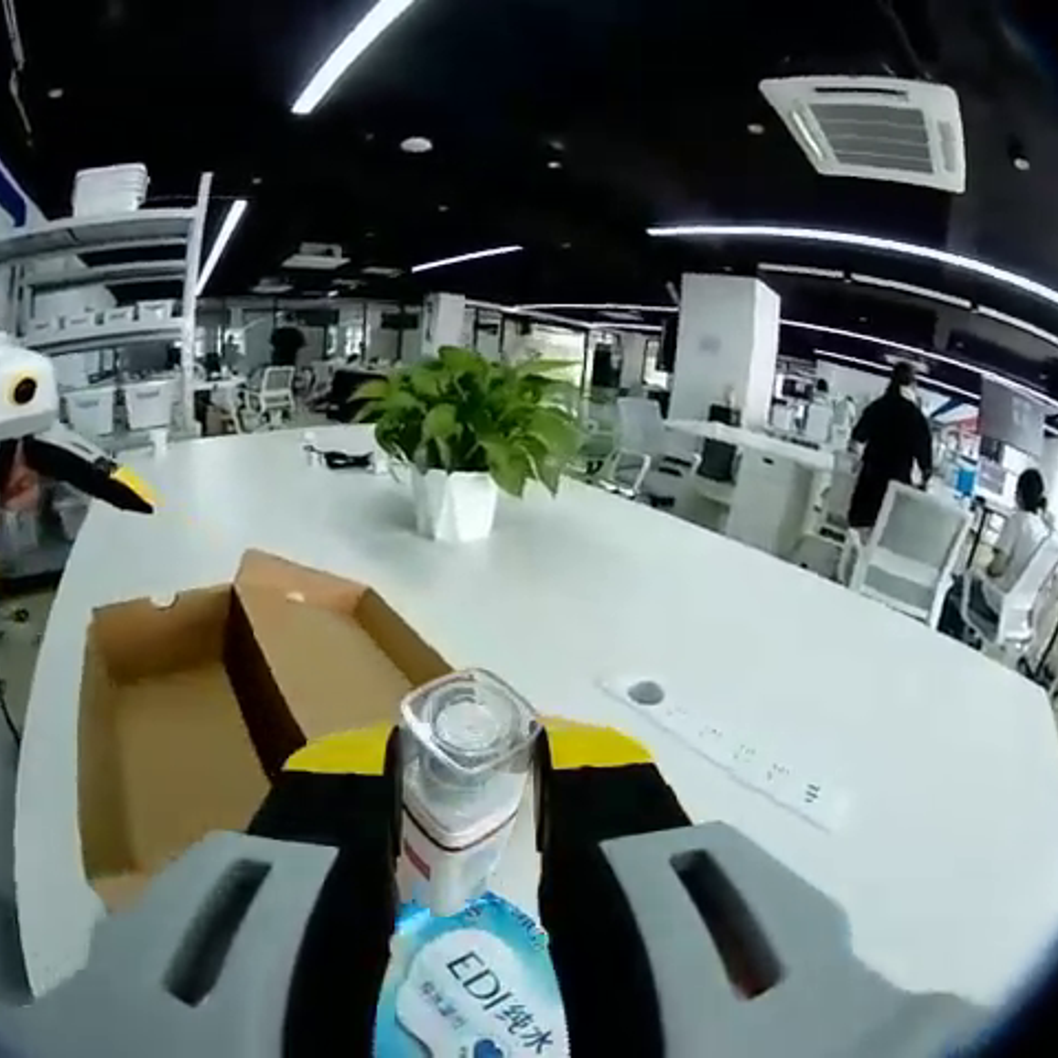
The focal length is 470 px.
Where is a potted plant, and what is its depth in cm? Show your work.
Location: (477, 424)
Opposite edges: (412, 467), (565, 383)
Size in the image = sqrt((565 - 412)**2 + (467 - 383)**2) = 175 px
True size ~ 28.4 cm
Distance from the camera = focal length * true size / size in the image = 470 * 28.4 / 175 = 76.3 cm
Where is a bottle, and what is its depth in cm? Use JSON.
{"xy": [468, 726], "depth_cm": 9.7}
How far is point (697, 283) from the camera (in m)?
4.578
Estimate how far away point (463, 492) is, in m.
0.743
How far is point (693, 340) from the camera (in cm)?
480.5
